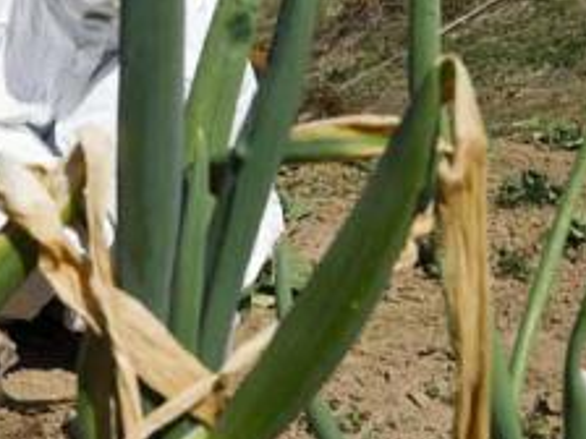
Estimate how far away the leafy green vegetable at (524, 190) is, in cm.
380.1
